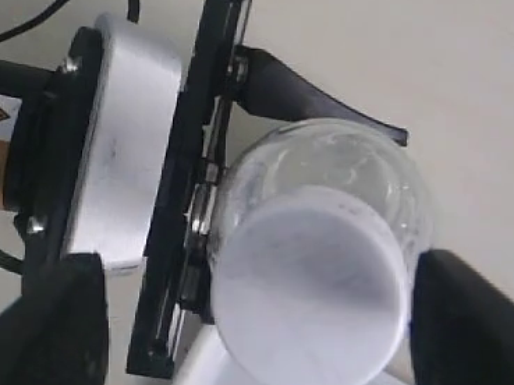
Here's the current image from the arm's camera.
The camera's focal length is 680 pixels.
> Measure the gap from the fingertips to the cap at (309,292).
9 millimetres
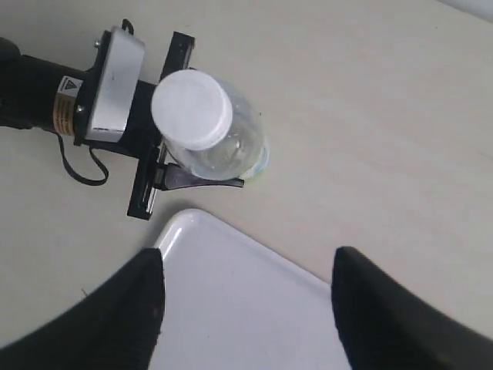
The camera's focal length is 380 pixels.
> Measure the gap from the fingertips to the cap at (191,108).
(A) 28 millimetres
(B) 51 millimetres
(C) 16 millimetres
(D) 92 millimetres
(D) 92 millimetres
